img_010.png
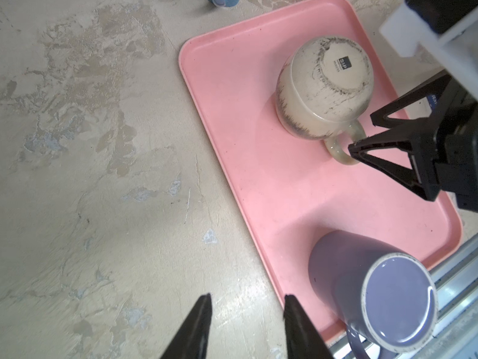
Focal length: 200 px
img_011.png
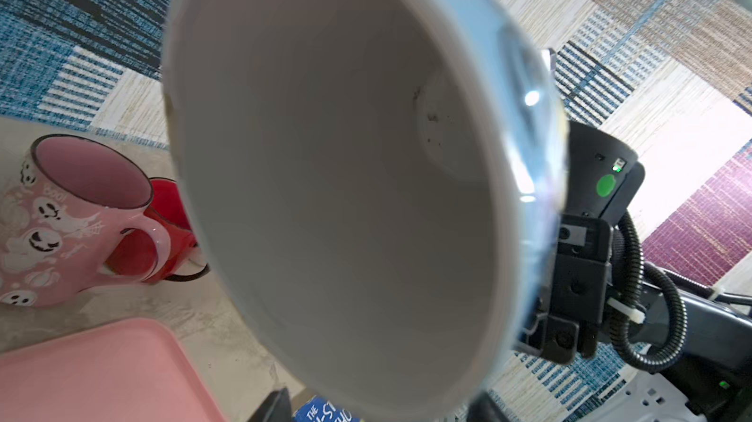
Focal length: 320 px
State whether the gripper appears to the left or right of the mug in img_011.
Right.

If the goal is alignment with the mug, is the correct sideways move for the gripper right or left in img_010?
Right.

